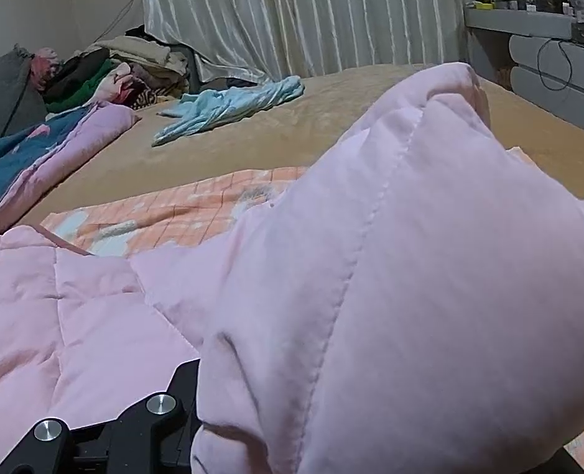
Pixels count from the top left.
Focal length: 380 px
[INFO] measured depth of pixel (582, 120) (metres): 1.24
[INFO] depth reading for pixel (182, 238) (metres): 0.56
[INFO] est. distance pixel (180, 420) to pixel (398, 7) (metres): 2.81
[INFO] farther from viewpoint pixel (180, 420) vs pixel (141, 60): pixel (141, 60)
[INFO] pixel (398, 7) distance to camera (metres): 2.24
